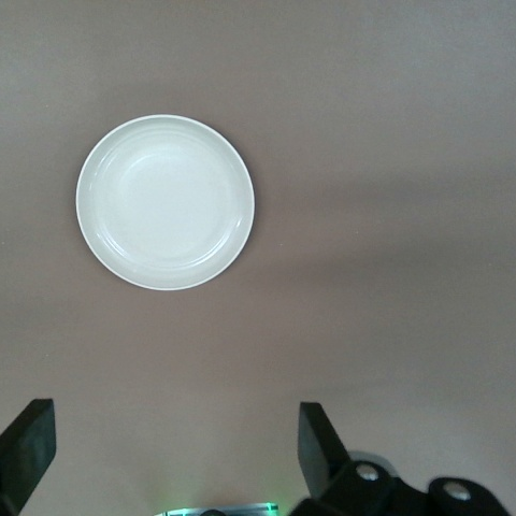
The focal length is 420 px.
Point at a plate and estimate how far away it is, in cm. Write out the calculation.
Position in the image: (166, 203)
Endpoints: (76, 202), (254, 202)
Size in pixels = 254 - 76 = 178 px
Actual size ~ 19.8 cm
Depth = focal length * actual size / size in pixels = 420 * 19.8 / 178 = 46.7 cm
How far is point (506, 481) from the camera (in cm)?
62.9
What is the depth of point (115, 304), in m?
0.53
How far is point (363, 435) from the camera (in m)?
0.60
